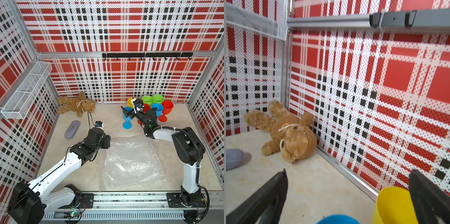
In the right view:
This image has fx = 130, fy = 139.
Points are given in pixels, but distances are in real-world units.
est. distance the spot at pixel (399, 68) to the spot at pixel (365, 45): 127mm
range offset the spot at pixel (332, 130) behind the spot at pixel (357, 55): 140mm
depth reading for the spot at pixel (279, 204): 92mm
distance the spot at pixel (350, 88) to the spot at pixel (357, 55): 104mm
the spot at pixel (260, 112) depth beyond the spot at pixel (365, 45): 151mm
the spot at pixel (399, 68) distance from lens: 327mm
